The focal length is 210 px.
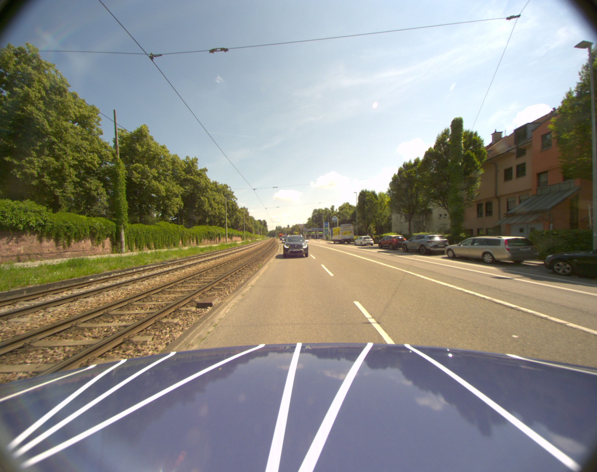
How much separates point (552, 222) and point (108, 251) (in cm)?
3266

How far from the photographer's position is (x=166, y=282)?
8229 mm

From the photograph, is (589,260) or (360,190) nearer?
(589,260)

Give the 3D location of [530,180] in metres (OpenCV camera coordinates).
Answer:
(18.86, -4.73, 17.12)

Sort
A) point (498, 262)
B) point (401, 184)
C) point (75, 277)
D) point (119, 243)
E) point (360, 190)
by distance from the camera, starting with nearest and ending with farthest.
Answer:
point (75, 277) → point (498, 262) → point (119, 243) → point (401, 184) → point (360, 190)

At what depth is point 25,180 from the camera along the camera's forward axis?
14306 mm

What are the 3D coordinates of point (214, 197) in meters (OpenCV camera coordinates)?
(-15.68, -7.42, 38.41)

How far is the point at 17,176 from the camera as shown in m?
13.9

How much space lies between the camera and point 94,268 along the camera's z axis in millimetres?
9433

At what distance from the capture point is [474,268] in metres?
10.4

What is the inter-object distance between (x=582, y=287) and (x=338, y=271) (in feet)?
25.8

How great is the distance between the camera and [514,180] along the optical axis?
18498mm

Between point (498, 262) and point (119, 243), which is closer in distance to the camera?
point (498, 262)

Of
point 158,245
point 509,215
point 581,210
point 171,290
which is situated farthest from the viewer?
point 158,245

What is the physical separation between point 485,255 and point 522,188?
11801 mm

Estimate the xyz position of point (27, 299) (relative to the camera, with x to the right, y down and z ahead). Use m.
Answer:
(-8.08, 1.81, 6.23)

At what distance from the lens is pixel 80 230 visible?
15.1 m

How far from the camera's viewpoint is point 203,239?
34350 millimetres

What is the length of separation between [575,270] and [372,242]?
74.5ft

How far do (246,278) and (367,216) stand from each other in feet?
106

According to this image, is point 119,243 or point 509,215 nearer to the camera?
point 509,215

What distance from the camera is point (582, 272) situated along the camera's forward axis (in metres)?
7.46

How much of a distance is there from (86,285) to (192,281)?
3902 millimetres
